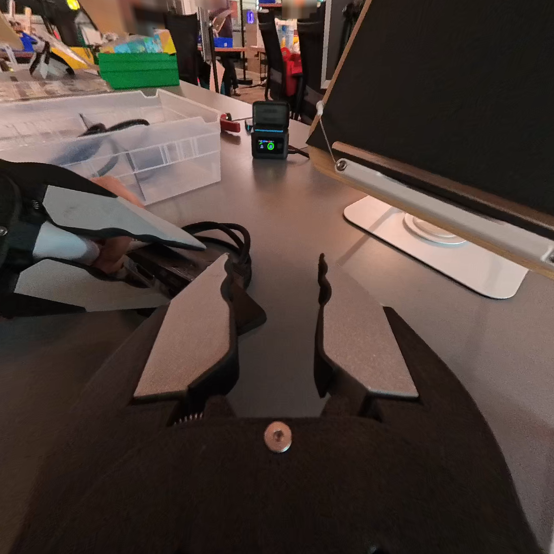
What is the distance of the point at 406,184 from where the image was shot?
0.728ft

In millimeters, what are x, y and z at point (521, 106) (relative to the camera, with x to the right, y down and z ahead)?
(183, -127, 174)

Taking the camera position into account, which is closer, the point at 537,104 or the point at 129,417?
the point at 129,417

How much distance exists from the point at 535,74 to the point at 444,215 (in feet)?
0.357

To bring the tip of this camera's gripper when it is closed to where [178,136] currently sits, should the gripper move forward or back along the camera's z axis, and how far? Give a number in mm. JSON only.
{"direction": "forward", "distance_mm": 165}

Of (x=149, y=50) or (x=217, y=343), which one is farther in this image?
(x=149, y=50)

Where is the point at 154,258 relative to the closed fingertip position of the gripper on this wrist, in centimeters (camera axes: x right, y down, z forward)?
(-8.0, 0.2, 0.0)

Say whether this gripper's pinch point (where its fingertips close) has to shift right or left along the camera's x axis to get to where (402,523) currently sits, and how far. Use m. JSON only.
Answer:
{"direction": "right", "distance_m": 0.022}

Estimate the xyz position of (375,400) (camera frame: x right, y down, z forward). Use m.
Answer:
(0.026, 0.033, 0.062)

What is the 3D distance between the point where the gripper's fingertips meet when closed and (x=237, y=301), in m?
0.045

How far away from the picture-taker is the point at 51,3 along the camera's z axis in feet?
10.745

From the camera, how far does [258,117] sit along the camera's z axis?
0.481 meters

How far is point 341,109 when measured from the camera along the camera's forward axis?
256 millimetres

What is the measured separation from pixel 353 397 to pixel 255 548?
3.9cm

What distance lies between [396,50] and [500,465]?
1.039ft

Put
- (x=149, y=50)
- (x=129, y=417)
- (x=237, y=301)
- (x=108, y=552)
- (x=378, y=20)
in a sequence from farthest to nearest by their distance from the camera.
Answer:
(x=149, y=50) → (x=378, y=20) → (x=237, y=301) → (x=129, y=417) → (x=108, y=552)

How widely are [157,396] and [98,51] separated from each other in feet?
4.500

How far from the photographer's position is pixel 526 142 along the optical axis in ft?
0.568

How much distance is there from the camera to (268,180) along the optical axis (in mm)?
426

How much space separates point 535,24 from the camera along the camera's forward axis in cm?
17.0

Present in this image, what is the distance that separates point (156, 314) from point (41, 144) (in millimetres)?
287

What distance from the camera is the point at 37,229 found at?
0.155 meters

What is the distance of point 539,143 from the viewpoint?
0.169m

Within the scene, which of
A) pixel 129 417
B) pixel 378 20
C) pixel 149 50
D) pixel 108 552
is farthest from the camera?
pixel 149 50

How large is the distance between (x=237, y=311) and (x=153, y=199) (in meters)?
0.284

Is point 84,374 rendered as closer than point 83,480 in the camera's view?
No

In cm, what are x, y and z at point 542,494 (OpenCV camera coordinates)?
(16.5, 13.5, 14.5)
